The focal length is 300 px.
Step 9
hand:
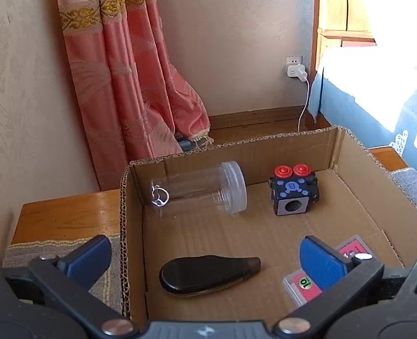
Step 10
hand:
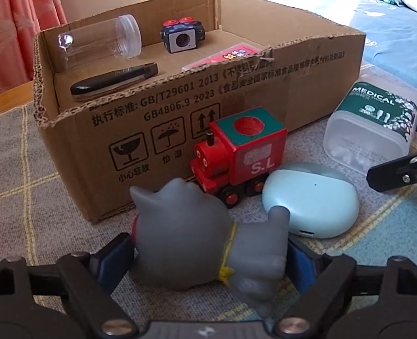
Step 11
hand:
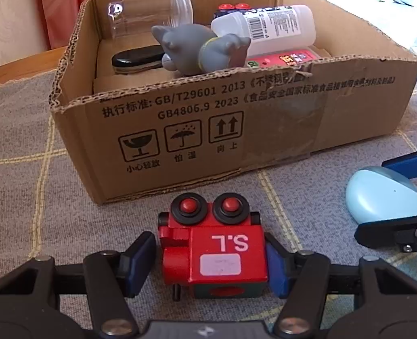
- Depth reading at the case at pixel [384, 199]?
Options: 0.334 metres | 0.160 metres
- 0.160 metres
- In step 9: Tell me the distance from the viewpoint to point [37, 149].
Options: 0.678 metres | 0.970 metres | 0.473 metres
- 0.473 metres
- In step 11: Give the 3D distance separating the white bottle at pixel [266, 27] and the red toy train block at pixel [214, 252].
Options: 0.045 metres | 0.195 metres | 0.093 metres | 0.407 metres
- 0.195 metres
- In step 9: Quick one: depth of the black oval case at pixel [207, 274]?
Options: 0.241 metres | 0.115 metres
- 0.241 metres
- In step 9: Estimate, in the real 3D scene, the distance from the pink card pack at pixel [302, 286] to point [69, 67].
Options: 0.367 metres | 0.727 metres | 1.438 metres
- 0.727 metres
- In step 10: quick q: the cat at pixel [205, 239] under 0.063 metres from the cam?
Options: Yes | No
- No
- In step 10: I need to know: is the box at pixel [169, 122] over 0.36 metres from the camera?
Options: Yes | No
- No
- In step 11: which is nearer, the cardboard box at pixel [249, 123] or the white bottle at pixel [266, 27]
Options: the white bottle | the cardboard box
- the cardboard box
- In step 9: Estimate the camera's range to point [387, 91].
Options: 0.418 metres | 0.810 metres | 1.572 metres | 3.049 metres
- 0.810 metres
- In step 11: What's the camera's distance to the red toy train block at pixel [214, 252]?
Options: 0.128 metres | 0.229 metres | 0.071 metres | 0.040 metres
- 0.128 metres
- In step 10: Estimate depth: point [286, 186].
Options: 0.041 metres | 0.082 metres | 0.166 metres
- 0.166 metres
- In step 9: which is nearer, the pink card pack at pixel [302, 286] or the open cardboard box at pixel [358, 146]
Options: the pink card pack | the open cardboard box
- the pink card pack
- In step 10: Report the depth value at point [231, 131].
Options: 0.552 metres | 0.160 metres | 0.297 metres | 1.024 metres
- 0.160 metres
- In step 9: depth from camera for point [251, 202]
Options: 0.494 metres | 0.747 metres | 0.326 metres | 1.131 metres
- 0.326 metres
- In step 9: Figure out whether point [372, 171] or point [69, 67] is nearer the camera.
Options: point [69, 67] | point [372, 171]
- point [372, 171]
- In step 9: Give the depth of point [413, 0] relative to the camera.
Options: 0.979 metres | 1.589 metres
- 0.979 metres
